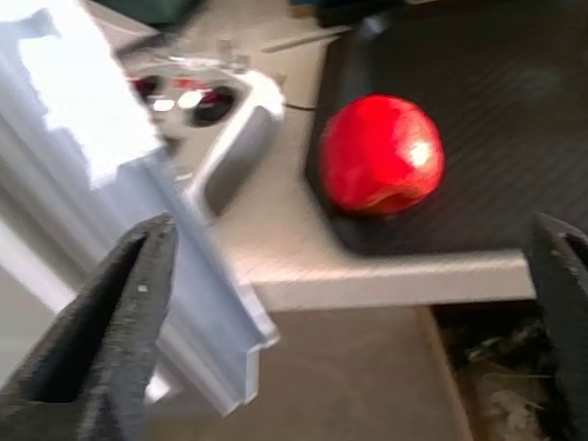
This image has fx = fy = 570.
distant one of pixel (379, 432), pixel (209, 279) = Pixel (379, 432)
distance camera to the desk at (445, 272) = 37.0 cm
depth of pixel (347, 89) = 48.8 cm
